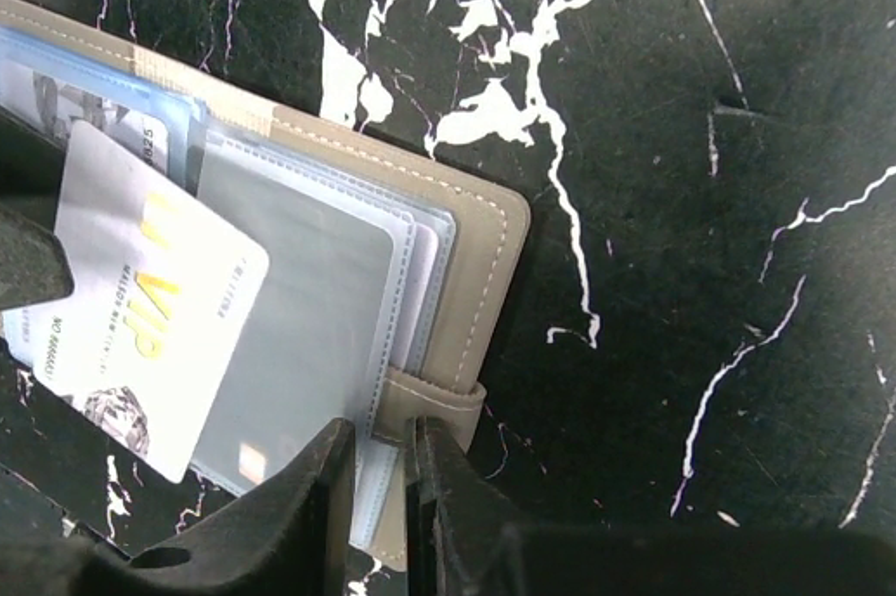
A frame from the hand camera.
Input: State the lateral offset of the white card at (139,345) with respect to the gripper tips. Measure in mm.
Output: 62 left
Input: Is the card holder at (489,212) on the left or right of the gripper as seen in the photo?
Output: right
Input: Robot, how far forward along the gripper's axis is the card holder at (489,212) from your fingertips (mm)? Just the number.
Output: 20
Input: Would the white card at (139,345) remain out ahead of the end effector after it moves 20 millimetres forward?
Output: yes
